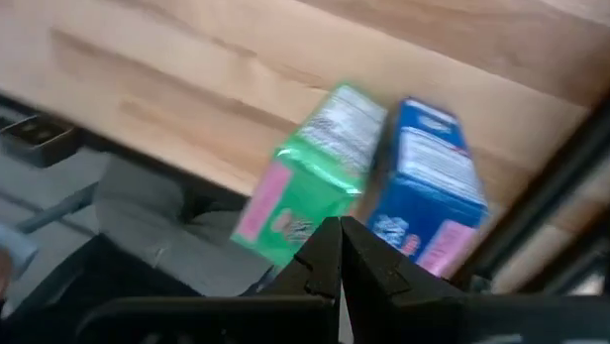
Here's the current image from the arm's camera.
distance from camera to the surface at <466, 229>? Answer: Around 5.3 inches.
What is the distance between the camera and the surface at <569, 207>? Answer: 9.1 inches, roughly.
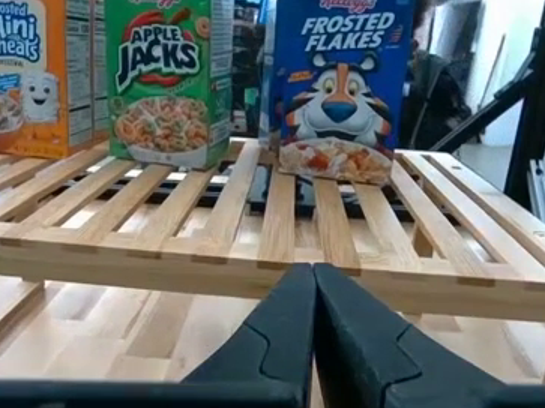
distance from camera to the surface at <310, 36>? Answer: Around 11.5 inches.
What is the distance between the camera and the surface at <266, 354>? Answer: 2.5 inches, roughly.
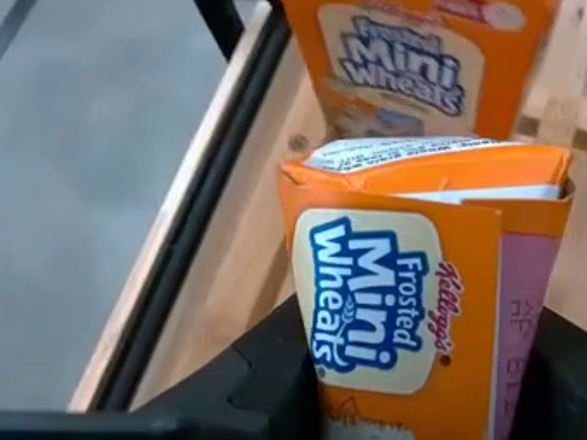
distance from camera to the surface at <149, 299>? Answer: Around 16.6 inches.
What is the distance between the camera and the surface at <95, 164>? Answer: 57.1 inches, roughly.
